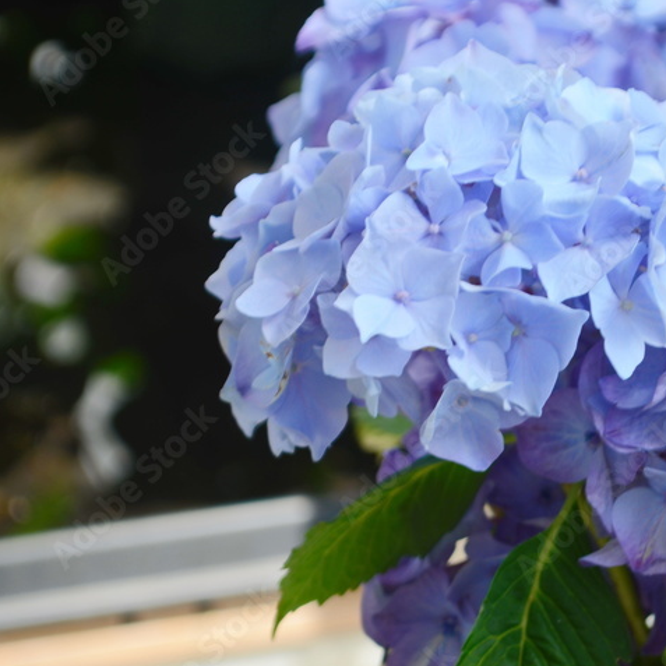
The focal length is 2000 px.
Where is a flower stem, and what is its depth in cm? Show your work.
Position in the image: (615, 573)
Edges: (571, 483), (647, 641)
Span in the image = √((647 - 571)² + (641 - 483)²) = 175 px
Physical span ≈ 5.1 cm
Depth = focal length · physical span / span in the image = 2000 · 5.1 / 175 = 58.3 cm
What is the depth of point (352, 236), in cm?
50.1
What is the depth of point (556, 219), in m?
0.491
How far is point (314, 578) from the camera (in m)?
0.571
